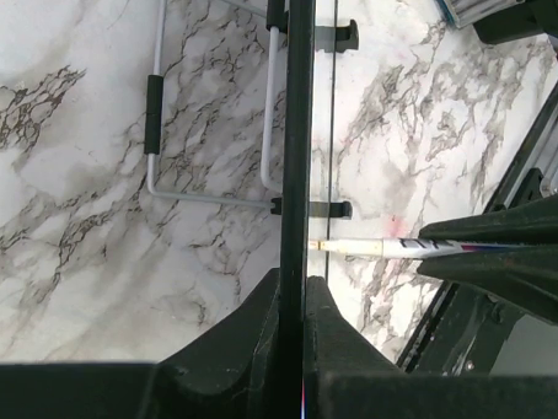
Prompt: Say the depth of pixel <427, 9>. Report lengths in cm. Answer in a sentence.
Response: Pixel <427, 9> sits 51.0 cm from the camera.

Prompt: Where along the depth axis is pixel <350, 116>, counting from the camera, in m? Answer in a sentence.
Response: Along the camera's viewing axis, pixel <350, 116> is 0.444 m out.

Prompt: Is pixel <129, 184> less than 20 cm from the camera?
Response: no

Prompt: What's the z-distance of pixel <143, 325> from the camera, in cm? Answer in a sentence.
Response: From the lens, pixel <143, 325> is about 33.2 cm away.

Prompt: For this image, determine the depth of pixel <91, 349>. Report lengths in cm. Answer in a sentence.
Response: Looking through the camera, pixel <91, 349> is about 31.3 cm away.

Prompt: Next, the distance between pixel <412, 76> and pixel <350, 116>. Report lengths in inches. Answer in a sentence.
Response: As the crow flies, pixel <412, 76> to pixel <350, 116> is 4.0 in.

